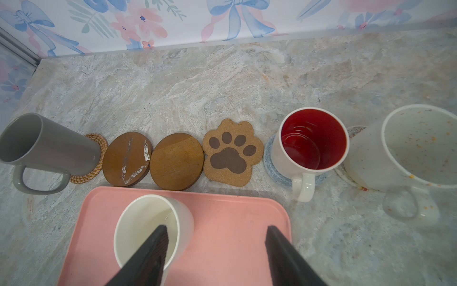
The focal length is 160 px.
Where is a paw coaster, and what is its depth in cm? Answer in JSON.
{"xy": [232, 147], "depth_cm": 30.7}
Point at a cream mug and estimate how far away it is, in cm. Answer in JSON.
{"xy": [310, 148], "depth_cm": 27.6}
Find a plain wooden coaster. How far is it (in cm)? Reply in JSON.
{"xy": [178, 156], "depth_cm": 31.4}
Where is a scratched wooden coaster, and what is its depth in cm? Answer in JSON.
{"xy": [127, 155], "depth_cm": 33.3}
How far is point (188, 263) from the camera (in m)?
0.26
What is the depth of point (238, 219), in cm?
26.7
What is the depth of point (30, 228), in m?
0.33
